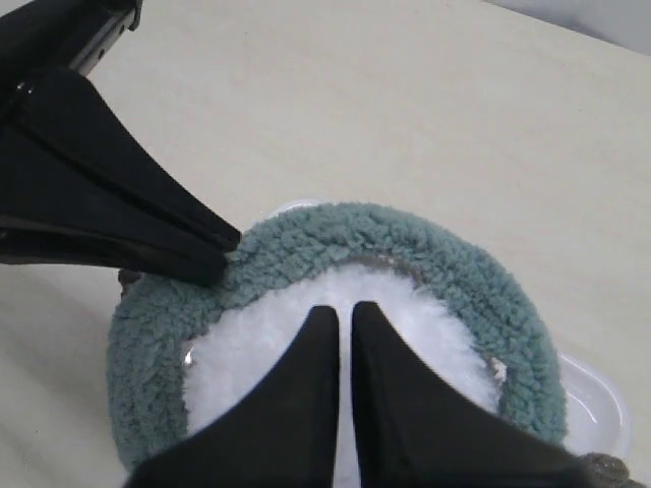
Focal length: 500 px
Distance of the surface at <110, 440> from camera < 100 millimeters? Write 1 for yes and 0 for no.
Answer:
0
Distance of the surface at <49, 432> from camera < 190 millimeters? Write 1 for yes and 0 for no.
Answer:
0
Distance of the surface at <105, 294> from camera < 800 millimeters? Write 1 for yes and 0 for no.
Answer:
1
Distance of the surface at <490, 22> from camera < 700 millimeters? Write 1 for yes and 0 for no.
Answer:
1
